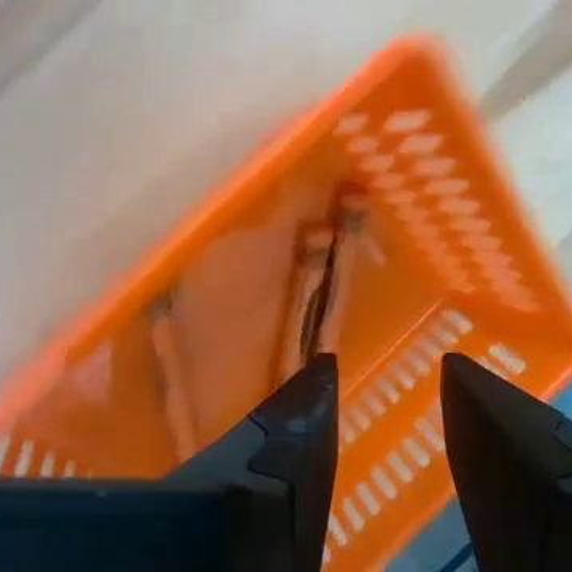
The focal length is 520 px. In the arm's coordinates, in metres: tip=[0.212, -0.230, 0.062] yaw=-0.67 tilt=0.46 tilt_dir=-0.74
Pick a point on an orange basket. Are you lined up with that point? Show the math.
Orange basket: pixel (234, 302)
Going straight down, the gripper lands at: (282, 274)
Offset right in the picture ≈ -0.016 m
Offset up in the picture ≈ -0.007 m
Picture right, in the arm's axes = (cos(yaw), sin(yaw)) = (cos(-0.67), sin(-0.67)) = (0.784, -0.621)
Picture up, in the arm's axes = (-sin(yaw), cos(yaw)) = (0.621, 0.784)
Move = offset right × picture right + offset up × picture up = -0.016 × (0.784, -0.621) + (-0.007) × (0.621, 0.784) = (-0.017, 0.004) m
New position = tip + move = (0.212, -0.230) + (-0.017, 0.004) = (0.195, -0.226) m
Length of the move = √((-0.017)² + 0.004²) = 0.017 m
Lined up (within 0.02 m)? 0.017 < 0.02, so yes
